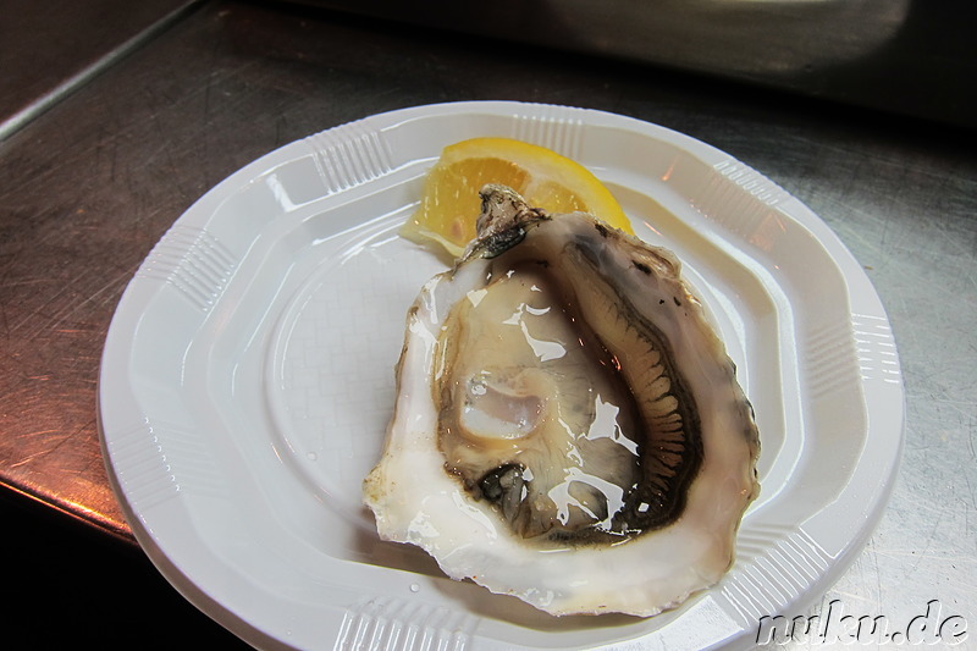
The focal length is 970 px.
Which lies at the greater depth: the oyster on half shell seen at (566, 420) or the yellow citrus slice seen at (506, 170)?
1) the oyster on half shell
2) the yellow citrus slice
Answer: 2) the yellow citrus slice
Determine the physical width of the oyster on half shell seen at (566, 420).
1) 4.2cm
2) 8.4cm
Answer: 2) 8.4cm
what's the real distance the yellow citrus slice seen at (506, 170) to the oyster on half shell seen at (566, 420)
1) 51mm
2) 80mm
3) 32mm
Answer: 2) 80mm
